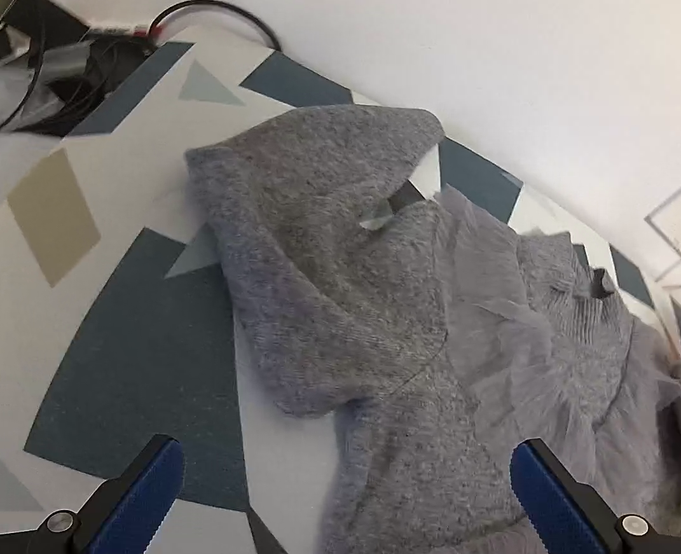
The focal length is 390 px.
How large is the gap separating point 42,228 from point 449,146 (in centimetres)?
33.9

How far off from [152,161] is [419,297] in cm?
18.3

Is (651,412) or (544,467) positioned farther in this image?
(651,412)

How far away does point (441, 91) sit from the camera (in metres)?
0.339

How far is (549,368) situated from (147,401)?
0.794 ft

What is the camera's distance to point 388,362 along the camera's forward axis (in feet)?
0.650

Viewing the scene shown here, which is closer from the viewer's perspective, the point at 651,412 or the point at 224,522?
the point at 224,522

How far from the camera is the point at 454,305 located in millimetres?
234

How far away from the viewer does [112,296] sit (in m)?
0.169

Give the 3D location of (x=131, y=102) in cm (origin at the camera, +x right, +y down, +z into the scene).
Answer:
(-14.7, -12.9, 23.3)

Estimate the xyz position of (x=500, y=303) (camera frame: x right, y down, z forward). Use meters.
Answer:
(0.107, 0.016, 0.248)

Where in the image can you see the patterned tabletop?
(46, 277)

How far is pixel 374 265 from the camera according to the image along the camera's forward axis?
22.9 centimetres

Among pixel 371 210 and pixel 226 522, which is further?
pixel 371 210

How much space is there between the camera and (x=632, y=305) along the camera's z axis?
0.352 meters

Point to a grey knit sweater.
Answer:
[377,340]

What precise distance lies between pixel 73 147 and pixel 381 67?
270 millimetres

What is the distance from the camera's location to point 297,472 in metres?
0.162

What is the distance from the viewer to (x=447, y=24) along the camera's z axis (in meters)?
0.287
